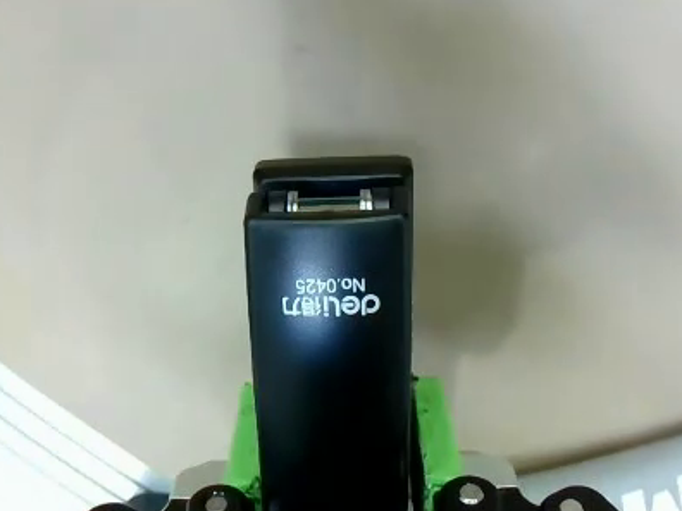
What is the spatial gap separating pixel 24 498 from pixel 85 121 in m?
0.435

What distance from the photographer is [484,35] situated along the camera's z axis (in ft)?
0.461

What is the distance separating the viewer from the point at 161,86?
153mm

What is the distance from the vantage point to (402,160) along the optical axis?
0.113 meters

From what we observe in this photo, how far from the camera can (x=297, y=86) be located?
150 millimetres

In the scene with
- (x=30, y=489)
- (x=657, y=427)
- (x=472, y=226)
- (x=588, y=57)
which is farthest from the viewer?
(x=30, y=489)

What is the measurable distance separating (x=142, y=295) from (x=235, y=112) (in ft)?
0.213

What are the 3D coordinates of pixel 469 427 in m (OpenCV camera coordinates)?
(0.042, 0.055, 0.196)

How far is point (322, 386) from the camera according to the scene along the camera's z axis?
105 millimetres

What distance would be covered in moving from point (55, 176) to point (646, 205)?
0.541 feet

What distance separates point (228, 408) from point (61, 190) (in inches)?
3.48

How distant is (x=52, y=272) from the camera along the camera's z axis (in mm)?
182

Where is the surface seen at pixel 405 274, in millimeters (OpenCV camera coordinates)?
(10, 3, 101)

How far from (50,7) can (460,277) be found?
133mm

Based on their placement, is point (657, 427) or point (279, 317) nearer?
point (279, 317)

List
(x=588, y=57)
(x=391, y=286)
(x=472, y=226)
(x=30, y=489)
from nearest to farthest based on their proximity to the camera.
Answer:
(x=391, y=286)
(x=588, y=57)
(x=472, y=226)
(x=30, y=489)

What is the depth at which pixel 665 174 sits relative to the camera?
0.497ft

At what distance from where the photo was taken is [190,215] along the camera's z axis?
6.65 inches

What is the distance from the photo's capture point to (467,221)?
163 mm

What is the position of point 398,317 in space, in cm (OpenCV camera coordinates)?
(0.9, 1.0, 10.2)

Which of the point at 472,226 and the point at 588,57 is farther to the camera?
the point at 472,226

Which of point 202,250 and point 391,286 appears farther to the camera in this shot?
point 202,250

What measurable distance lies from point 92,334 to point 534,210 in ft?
0.460
